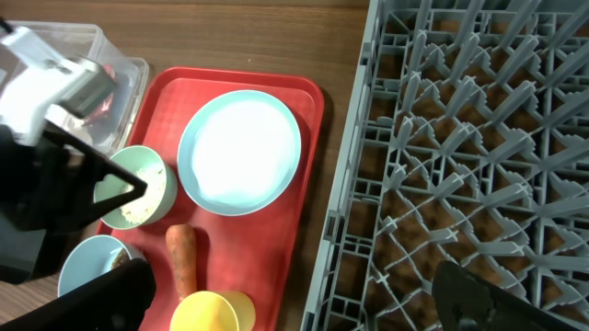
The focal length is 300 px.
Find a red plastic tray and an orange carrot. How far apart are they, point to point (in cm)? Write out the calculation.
Red plastic tray: at (244, 243), depth: about 40.0 cm
Orange carrot: at (180, 240), depth: about 38.3 cm
Gap in the image plane: about 8.0 cm
Depth gap = 40.0 - 38.3 = 1.7 cm
Total distance = sqrt(gap in the image plane^2 + depth gap^2) = sqrt(8.0^2 + 1.7^2) = 8.2 cm
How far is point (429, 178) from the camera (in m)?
0.354
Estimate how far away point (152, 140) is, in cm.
48.2
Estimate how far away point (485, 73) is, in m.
0.378
